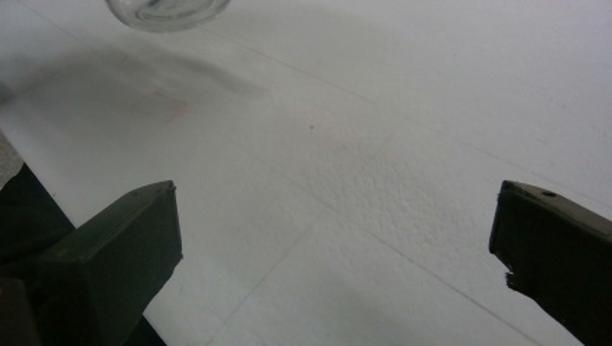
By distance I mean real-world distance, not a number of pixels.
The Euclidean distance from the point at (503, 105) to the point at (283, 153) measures 16.5 cm.
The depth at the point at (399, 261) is 16.8 cm.
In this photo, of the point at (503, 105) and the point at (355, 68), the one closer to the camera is the point at (503, 105).
